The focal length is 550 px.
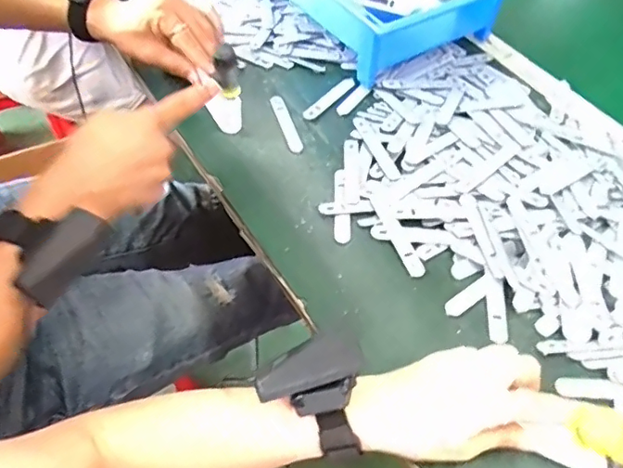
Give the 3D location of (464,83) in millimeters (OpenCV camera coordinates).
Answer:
(188, -186, 676)

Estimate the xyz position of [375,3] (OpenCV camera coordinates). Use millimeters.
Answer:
(77, -281, 668)

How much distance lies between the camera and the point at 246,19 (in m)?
0.738

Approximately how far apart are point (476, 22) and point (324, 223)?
354mm

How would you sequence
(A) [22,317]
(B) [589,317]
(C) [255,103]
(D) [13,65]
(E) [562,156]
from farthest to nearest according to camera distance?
(D) [13,65] → (C) [255,103] → (E) [562,156] → (B) [589,317] → (A) [22,317]

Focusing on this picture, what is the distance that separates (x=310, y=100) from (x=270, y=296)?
272mm

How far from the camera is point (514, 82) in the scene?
0.678m

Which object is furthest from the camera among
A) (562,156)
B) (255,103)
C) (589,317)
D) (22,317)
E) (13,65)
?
(13,65)

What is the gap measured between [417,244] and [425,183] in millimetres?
76

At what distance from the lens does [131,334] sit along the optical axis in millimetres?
621

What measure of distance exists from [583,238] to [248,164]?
13.10 inches

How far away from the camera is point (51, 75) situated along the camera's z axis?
109.6 cm

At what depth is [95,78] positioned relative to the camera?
1183 millimetres

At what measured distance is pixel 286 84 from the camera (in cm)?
66.8

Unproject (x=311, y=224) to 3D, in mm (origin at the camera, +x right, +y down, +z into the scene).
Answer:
(0, -9, 528)

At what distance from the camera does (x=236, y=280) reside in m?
0.743

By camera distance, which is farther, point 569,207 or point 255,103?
point 255,103

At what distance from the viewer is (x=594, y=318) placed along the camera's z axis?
45.4cm

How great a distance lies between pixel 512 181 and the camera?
54.5 centimetres

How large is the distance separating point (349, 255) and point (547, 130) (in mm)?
285

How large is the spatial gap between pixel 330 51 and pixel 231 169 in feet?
0.788

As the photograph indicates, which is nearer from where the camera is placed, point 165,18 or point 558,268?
point 558,268

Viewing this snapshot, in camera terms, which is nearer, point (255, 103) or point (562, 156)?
point (562, 156)
